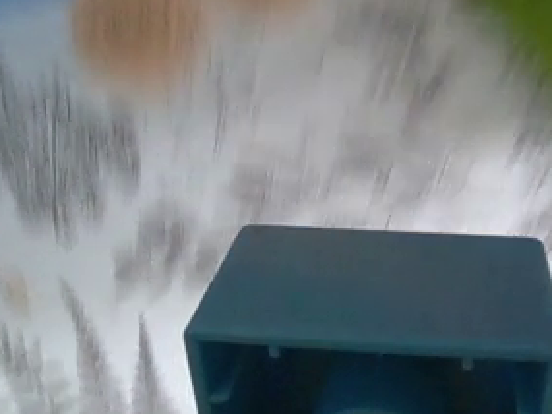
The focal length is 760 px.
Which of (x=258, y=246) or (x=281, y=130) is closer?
(x=258, y=246)

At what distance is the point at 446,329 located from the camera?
60mm

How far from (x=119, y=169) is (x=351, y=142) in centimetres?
7.0

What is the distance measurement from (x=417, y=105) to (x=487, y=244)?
12.1 cm

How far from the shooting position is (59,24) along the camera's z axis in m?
0.22

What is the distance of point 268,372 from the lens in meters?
0.07

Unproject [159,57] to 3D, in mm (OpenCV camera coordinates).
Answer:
(-32, -42, 214)

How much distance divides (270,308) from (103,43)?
17.1 cm

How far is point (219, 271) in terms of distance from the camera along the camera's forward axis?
71mm

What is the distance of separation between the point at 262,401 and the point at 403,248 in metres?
0.02

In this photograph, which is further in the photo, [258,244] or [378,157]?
[378,157]

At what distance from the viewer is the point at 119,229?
22.6cm

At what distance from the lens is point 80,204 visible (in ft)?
0.75

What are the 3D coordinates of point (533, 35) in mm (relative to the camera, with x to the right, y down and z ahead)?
(61, -40, 172)

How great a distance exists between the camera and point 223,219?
0.701 feet

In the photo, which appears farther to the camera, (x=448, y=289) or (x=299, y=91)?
(x=299, y=91)

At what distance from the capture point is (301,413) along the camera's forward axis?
0.07 m

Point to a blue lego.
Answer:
[368, 316]
